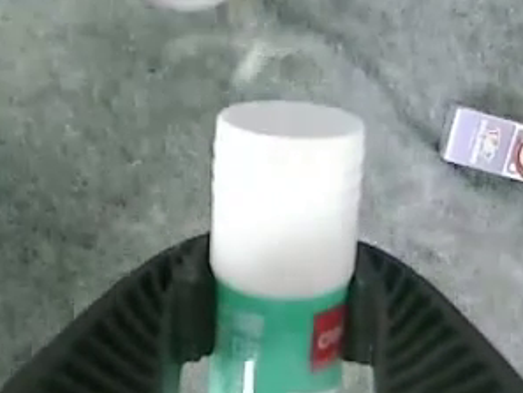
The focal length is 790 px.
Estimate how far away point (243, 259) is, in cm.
11.8
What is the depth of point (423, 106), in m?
0.243
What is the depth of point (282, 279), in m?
0.117
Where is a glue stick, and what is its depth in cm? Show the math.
Location: (287, 170)
Opposite edges: (217, 329), (342, 334)
Size in pixels = sqrt((342 - 217)^2 + (334 - 329)^2) = 125 px
Real size ≈ 1.9 cm
Depth = focal length * real size / size in pixels = 790 * 1.9 / 125 = 12.0 cm
